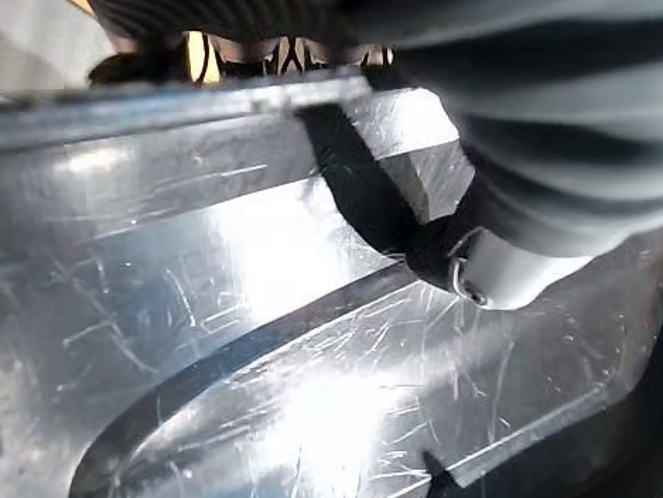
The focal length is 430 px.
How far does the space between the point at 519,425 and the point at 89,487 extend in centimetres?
13.9

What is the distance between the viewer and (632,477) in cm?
19.9

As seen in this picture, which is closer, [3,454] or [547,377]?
[3,454]

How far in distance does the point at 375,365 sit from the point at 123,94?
92mm

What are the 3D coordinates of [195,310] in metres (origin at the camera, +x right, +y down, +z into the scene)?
(-0.031, 0.014, 0.095)

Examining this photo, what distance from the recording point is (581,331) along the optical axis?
6.63 inches

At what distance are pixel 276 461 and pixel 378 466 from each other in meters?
0.036

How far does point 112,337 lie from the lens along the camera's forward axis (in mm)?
88

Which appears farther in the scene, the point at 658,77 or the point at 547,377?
the point at 547,377

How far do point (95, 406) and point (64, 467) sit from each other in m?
0.016

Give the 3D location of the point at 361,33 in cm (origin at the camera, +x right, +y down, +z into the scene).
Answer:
(0.5, -3.4, 6.7)

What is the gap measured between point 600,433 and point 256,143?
7.43 inches

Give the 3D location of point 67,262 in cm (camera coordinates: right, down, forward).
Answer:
(-5.5, 0.3, 8.5)

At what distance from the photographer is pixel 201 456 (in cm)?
10.2

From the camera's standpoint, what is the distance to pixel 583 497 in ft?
0.629

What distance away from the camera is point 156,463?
9.8 cm

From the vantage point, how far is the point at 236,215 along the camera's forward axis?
0.094 metres

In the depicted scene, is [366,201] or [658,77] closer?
[658,77]

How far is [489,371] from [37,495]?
129 mm

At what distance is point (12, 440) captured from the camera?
3.30 inches

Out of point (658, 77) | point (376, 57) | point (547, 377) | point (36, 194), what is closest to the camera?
point (658, 77)

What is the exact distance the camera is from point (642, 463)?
203 mm

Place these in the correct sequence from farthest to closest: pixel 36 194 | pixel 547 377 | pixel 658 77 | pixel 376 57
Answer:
pixel 547 377 → pixel 376 57 → pixel 36 194 → pixel 658 77
